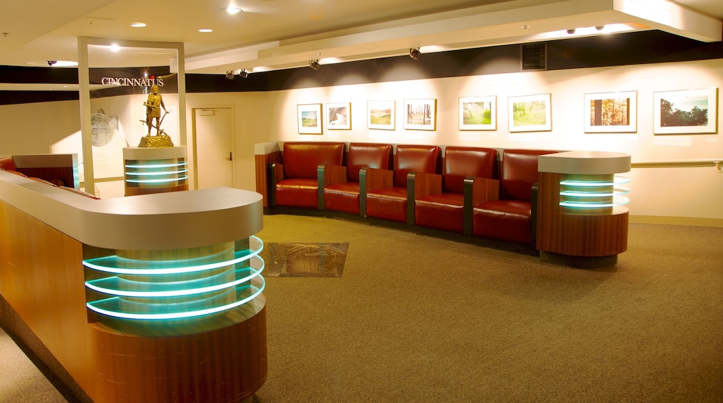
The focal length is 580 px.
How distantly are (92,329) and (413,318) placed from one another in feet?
8.27

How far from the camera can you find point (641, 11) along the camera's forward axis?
577 centimetres

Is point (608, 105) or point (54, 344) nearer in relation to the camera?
point (54, 344)

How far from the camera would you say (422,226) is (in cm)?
771

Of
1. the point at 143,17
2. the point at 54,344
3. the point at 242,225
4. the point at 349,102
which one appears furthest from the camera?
the point at 349,102

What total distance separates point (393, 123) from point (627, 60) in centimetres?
379

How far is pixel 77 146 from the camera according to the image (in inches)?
543

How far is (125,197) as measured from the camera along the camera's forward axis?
3.27 meters

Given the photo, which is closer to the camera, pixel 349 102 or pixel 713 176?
pixel 713 176

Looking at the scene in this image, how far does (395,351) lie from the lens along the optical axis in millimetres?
4016

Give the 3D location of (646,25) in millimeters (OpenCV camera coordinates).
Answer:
(3139, -1943, 6348)

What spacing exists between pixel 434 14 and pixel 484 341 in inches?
167

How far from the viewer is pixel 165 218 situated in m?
2.71

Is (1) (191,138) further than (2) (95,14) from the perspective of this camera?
Yes

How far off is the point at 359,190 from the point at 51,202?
5.77 meters

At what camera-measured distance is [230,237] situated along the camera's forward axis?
2.87m

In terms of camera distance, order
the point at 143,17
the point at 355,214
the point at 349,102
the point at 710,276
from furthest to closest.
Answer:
the point at 349,102
the point at 355,214
the point at 143,17
the point at 710,276

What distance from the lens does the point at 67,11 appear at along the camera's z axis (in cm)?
519

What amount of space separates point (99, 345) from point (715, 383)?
11.5 ft

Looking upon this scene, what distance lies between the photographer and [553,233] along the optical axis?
6.11 metres

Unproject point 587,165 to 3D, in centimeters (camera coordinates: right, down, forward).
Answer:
(226, -37, 577)

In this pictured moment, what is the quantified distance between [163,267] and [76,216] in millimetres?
492

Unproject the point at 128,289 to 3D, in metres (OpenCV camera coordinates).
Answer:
(-1.16, 0.44, 2.86)
